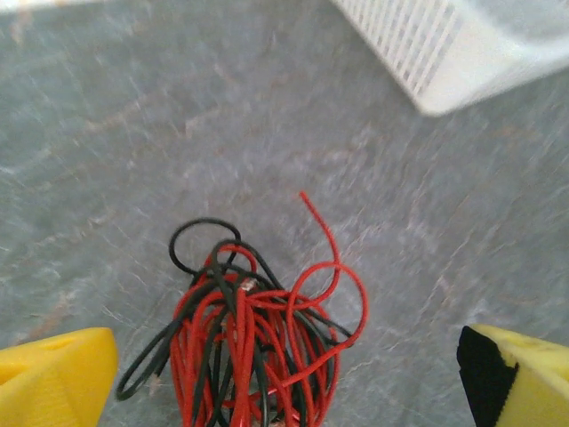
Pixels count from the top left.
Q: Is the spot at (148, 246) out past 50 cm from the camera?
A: No
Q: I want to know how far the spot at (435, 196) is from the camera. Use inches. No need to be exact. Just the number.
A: 11
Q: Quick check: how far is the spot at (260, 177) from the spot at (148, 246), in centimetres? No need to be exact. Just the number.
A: 9
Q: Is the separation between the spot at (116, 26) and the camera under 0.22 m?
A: No
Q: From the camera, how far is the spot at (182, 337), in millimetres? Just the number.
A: 182
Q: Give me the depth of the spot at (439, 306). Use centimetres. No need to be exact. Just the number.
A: 24
